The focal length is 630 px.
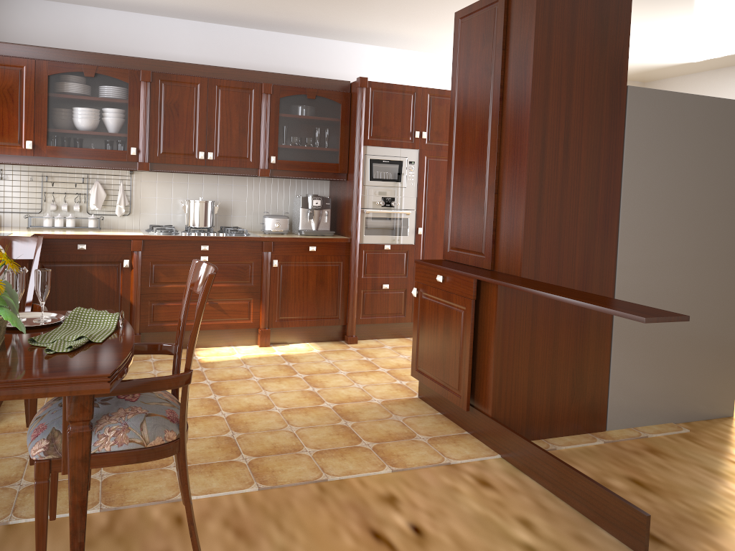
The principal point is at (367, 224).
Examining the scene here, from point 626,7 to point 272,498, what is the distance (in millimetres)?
2760

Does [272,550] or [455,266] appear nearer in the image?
[272,550]

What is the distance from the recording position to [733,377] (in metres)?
3.55

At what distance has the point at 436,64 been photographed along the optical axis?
5733 mm

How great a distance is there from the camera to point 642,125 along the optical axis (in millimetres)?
3203

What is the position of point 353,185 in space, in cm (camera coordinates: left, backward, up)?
(11, -484, 30)

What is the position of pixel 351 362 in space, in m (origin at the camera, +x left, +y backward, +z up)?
(0.11, -4.34, -0.94)

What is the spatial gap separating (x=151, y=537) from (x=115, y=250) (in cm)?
255

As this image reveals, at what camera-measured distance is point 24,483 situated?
2.41 m

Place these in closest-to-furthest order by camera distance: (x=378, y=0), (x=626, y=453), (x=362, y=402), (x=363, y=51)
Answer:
(x=626, y=453) → (x=362, y=402) → (x=378, y=0) → (x=363, y=51)

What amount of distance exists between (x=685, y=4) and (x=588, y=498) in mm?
3179

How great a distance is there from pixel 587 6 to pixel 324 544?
8.50 feet

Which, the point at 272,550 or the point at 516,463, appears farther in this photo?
the point at 516,463

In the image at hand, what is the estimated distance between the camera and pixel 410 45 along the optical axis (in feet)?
17.9

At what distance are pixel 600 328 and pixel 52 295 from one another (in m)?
3.37

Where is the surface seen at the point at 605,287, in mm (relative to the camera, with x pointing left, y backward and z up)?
(-1190, -3174, -313)

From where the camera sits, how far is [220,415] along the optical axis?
3221mm

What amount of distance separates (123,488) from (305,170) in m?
2.86

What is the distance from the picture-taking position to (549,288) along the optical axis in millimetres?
2641

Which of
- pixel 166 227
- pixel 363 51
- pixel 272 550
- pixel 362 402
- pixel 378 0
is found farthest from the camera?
pixel 363 51

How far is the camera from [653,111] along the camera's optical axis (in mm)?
3223

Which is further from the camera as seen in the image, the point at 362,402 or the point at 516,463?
the point at 362,402

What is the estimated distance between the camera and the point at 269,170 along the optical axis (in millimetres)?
4708
